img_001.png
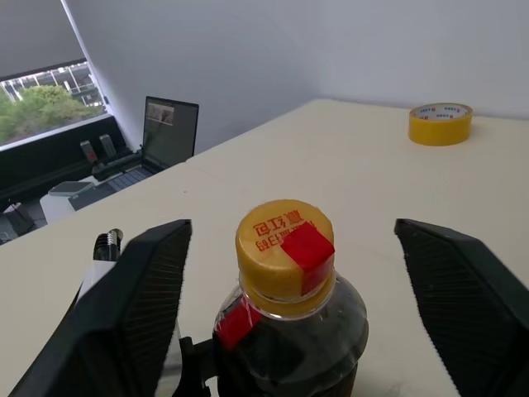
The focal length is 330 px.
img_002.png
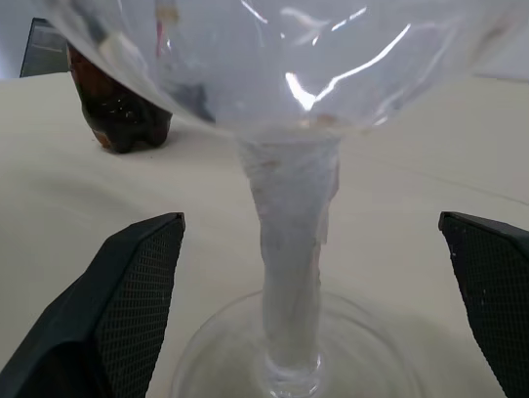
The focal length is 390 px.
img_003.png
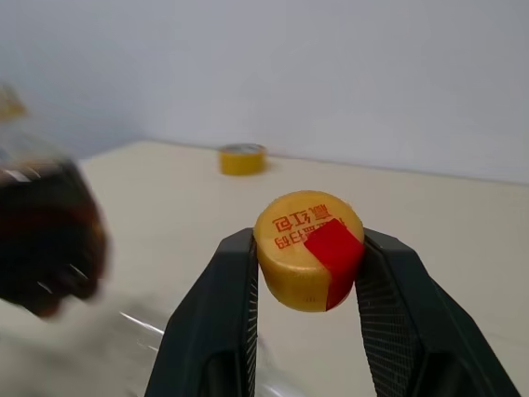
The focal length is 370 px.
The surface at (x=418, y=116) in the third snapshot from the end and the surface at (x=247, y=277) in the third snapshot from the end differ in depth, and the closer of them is the surface at (x=247, y=277) in the third snapshot from the end.
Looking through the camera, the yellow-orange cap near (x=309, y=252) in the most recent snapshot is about 3.3 inches away.
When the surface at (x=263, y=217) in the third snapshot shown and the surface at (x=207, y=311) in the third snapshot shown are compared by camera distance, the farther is the surface at (x=263, y=217) in the third snapshot shown.
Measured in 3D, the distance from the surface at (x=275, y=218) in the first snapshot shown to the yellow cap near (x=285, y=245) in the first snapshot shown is 0.4 inches.
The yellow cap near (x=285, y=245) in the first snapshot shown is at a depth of 3.9 inches.
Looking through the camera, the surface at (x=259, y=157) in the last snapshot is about 26.2 inches away.
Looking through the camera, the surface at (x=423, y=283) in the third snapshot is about 2.8 inches away.
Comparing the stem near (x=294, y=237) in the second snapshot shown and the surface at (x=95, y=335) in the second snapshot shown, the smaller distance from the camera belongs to the surface at (x=95, y=335) in the second snapshot shown.
